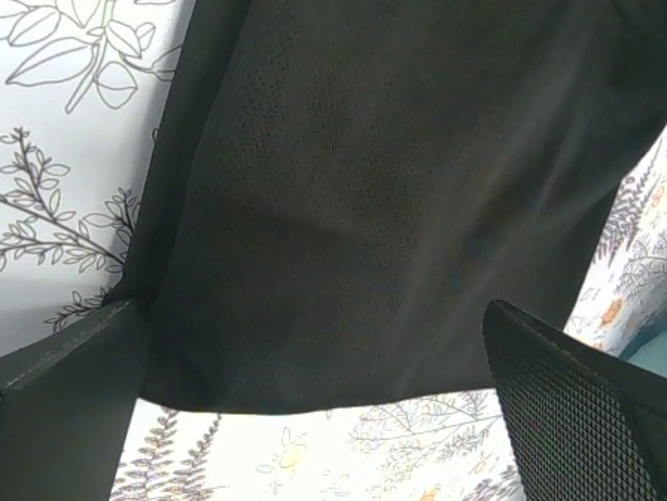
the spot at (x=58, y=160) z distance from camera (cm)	12.3
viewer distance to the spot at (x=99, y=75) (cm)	12.0
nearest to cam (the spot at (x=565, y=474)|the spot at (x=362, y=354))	spot at (x=565, y=474)
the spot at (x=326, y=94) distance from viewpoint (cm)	15.6
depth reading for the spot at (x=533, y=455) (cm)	11.8
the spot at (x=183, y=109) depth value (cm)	13.4
